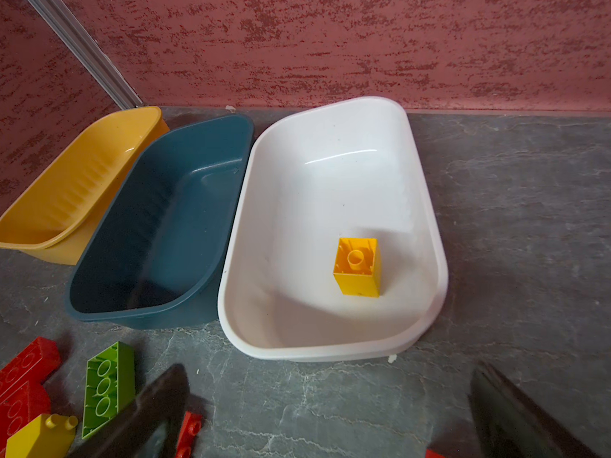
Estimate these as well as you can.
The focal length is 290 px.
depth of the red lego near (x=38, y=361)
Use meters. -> 0.285 m
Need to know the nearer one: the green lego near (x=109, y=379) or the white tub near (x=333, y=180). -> the green lego
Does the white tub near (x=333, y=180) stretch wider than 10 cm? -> yes
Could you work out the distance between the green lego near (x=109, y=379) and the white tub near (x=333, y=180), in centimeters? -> 27.9 cm
